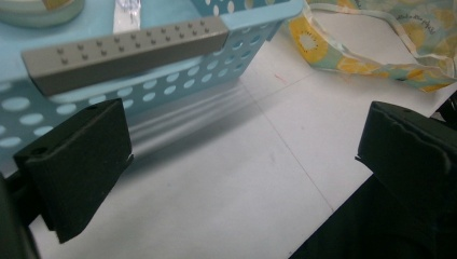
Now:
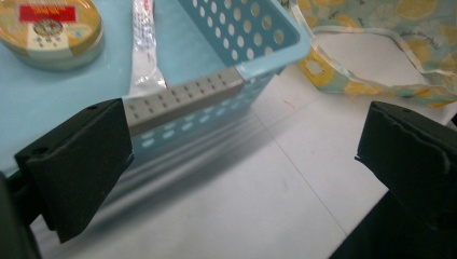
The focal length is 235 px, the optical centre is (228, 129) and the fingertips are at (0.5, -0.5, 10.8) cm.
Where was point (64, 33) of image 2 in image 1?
out of view
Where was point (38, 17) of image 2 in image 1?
out of view
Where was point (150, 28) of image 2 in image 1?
out of view
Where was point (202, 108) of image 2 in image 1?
[183, 61]
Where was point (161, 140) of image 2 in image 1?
[140, 103]
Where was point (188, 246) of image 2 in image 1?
[165, 215]
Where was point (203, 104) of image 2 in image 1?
[183, 53]
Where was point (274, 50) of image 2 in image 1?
[258, 5]
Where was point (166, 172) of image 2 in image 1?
[146, 139]
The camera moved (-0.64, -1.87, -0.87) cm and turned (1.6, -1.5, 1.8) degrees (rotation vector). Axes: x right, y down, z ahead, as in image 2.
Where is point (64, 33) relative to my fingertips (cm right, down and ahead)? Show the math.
In image 1: out of view, so can't triangulate
Depth by eye ≈ 17.3 cm
Right of the camera ≈ -12.3 cm
Down from the camera ≈ -7.2 cm
From the fingertips = (right, down, depth) - fingertips = (-12.3, -7.2, 17.3) - (0.5, -0.5, 10.8) = (-12.8, -6.7, 6.5) cm
Would closing now pinch that exact spot? no
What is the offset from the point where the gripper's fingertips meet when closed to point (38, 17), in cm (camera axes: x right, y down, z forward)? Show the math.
In image 1: out of view, so can't triangulate
Depth by eye ≈ 17.2 cm
Right of the camera ≈ -14.1 cm
Down from the camera ≈ -8.3 cm
From the fingertips = (right, down, depth) - fingertips = (-14.1, -8.3, 17.2) - (0.5, -0.5, 10.8) = (-14.6, -7.8, 6.4) cm
Would closing now pinch that exact spot? no
